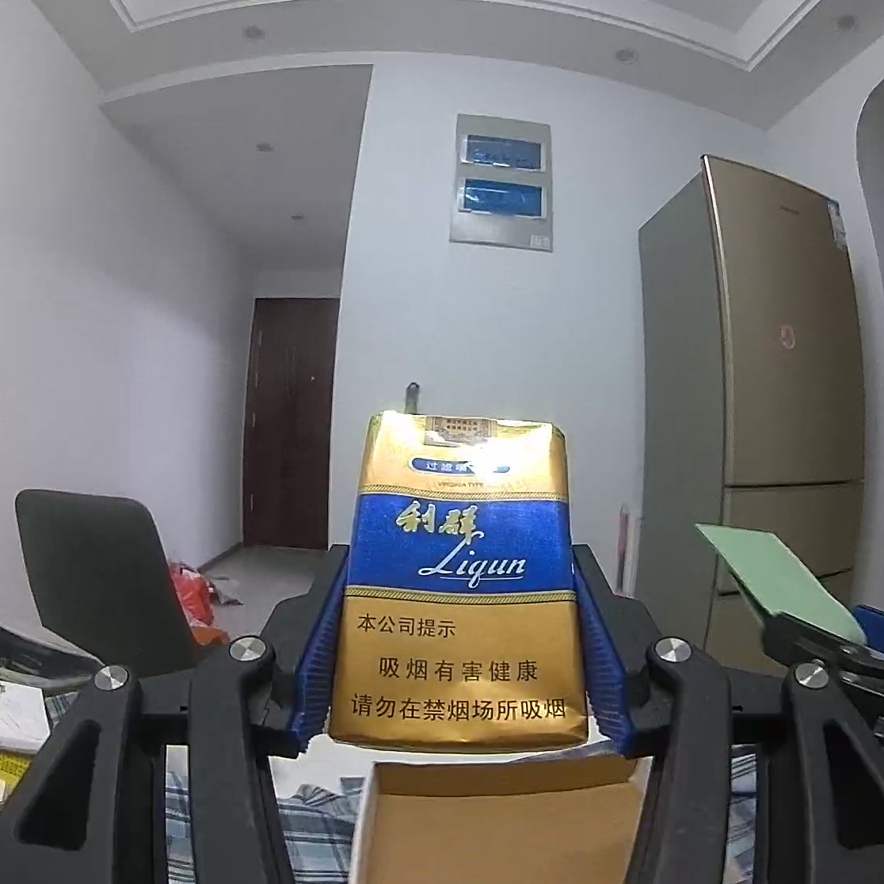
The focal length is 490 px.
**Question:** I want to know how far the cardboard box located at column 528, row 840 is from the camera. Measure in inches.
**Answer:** Roughly 10.6 in.

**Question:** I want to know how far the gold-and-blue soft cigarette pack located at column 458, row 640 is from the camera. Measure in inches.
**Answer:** Roughly 3.6 in.

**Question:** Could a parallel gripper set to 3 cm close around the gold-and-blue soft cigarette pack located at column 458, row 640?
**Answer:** no

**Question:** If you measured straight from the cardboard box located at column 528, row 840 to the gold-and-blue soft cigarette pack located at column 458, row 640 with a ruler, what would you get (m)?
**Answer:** Roughly 0.328 m.

